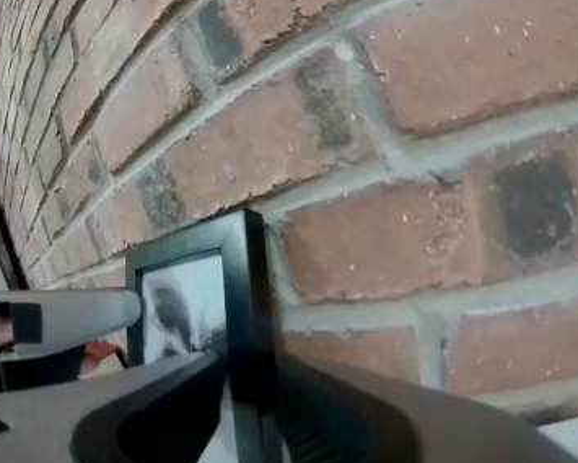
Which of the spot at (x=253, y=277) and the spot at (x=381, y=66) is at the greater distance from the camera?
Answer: The spot at (x=253, y=277)
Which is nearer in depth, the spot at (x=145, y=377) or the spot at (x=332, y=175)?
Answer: The spot at (x=145, y=377)
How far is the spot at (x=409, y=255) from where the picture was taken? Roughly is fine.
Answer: 9cm
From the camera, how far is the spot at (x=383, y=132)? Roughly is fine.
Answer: 8cm
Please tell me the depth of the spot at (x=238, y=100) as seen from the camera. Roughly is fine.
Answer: 10cm
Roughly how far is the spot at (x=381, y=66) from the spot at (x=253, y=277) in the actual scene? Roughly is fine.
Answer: 10cm
